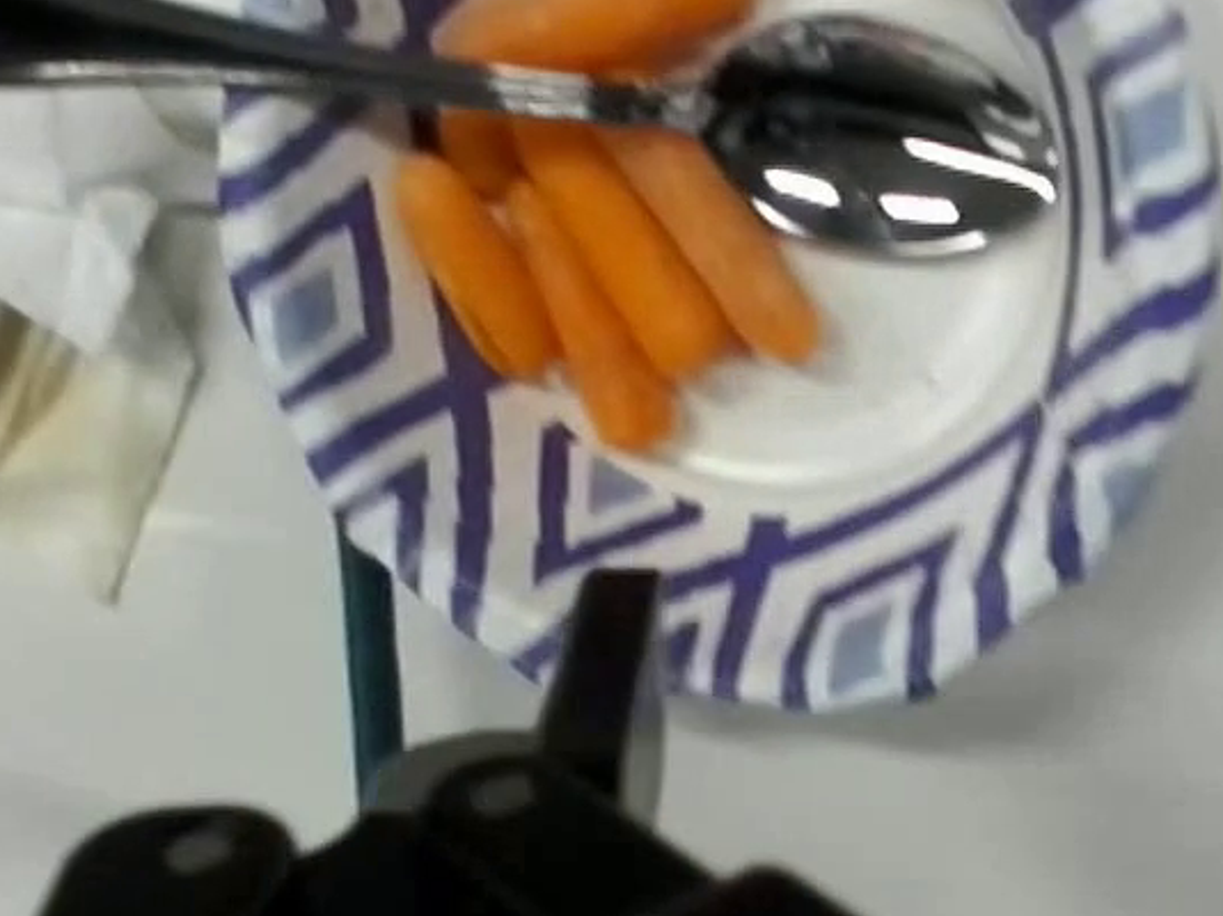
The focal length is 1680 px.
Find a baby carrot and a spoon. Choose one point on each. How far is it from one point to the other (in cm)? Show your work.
Baby carrot: at (470, 259), depth: about 26.2 cm
Spoon: at (878, 140), depth: about 25.6 cm
Difference across the image: about 6.6 cm
Depth difference = 26.2 - 25.6 = 0.6 cm
Straight-line distance = sqrt(difference across the image^2 + depth difference^2) = sqrt(6.6^2 + 0.6^2) = 6.6 cm
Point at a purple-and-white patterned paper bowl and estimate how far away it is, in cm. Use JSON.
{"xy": [898, 488], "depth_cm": 26.9}
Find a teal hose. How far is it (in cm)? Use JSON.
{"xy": [388, 678], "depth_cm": 27.8}
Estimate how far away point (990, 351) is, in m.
0.264
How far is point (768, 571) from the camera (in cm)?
26.3
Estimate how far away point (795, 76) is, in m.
0.256
